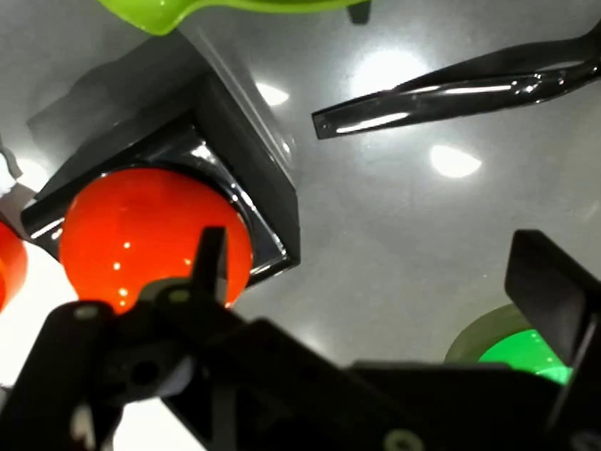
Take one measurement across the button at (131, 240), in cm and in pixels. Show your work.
Actual size ≈ 8.4 cm
Edge pixels: (59, 246), (248, 231)
Size in pixels = sqrt((248 - 59)^2 + (246 - 231)^2) = 190 px
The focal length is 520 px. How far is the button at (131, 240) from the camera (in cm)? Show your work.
Distance = focal length * actual size / size in pixels = 520 * 8.4 / 190 = 23.0 cm
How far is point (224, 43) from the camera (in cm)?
28.3
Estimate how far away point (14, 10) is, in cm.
28.0
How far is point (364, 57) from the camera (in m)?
0.284
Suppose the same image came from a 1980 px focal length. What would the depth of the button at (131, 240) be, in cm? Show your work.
Distance = focal length * actual size / size in pixels = 1980 * 8.4 / 190 = 87.5 cm
